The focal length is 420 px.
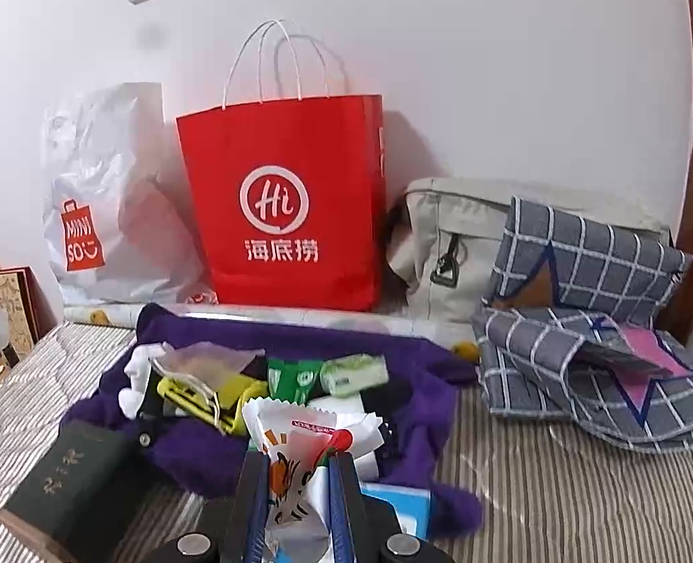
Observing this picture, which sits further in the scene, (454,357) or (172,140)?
(172,140)

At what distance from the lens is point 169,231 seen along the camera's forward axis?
21.34 inches

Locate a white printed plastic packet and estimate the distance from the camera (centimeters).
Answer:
(304, 454), 12.4 centimeters

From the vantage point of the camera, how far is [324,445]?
0.126m

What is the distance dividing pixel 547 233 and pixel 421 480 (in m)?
0.283

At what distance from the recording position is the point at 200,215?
51.9 cm

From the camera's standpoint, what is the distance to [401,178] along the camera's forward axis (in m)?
0.573

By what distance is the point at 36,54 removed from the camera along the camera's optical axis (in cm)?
53.0

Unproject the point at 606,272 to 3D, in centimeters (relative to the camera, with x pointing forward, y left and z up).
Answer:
(40.8, -29.4, 2.3)

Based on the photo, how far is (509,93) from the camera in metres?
0.492

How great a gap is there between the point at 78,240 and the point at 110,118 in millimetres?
180

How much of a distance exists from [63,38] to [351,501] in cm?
81.2

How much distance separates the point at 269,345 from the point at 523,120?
1.469ft

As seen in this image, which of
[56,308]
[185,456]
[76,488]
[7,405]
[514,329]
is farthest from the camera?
[56,308]

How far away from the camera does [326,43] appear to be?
0.501 meters

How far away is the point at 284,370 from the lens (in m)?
0.404

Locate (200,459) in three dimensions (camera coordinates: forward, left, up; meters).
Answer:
(0.300, 0.117, -0.142)

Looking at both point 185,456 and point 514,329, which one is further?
point 514,329
